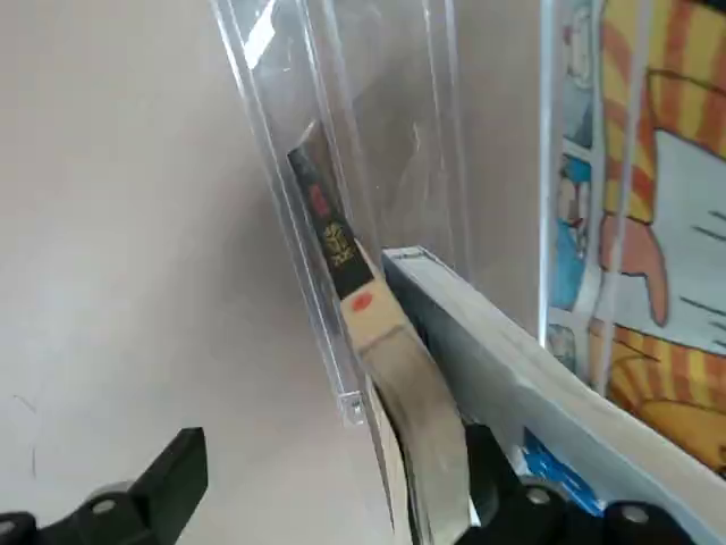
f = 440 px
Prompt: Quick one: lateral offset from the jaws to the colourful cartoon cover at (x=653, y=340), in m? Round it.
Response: 0.08 to the right

